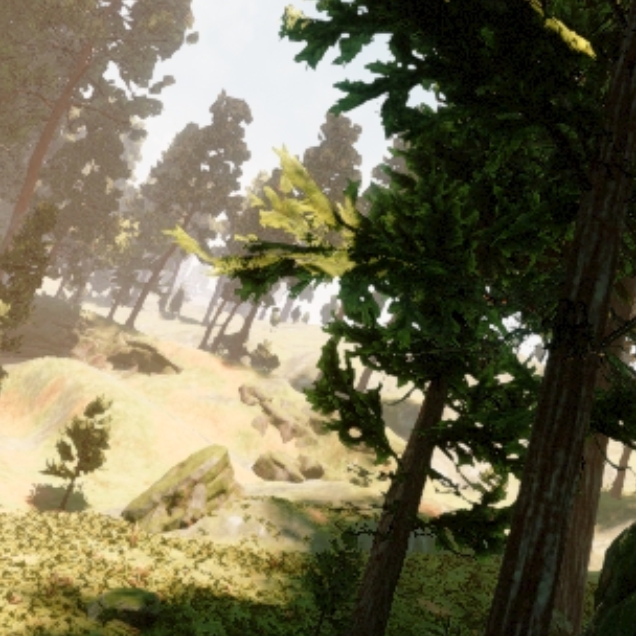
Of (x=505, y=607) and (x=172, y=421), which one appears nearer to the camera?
(x=505, y=607)

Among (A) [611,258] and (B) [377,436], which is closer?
(A) [611,258]

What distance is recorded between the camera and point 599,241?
23.6ft

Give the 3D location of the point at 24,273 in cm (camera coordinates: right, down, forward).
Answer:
(-2177, -360, 4840)

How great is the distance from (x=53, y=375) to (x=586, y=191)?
170ft

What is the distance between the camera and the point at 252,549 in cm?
3289

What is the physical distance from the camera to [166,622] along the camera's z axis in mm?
22256

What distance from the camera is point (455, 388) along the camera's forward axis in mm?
19476

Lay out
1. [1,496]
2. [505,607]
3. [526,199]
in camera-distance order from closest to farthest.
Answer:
[505,607] < [526,199] < [1,496]

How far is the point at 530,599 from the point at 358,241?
4083mm

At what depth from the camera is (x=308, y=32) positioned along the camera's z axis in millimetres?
7109

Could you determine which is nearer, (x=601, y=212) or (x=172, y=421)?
(x=601, y=212)

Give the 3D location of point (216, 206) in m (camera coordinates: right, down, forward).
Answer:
(-11.57, -13.08, 74.06)

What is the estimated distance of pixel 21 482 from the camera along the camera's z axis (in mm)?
40469

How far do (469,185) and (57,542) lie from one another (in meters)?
22.3

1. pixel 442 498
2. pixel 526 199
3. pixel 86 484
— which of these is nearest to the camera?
pixel 526 199

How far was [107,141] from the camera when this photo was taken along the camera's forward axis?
6813 centimetres

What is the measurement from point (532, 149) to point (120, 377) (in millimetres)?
52921

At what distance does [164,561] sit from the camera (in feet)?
94.1

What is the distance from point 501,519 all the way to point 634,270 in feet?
32.5

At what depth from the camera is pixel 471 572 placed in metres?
34.0

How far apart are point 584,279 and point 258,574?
2461 cm

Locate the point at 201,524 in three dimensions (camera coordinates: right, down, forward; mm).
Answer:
(-5715, 9517, 34248)
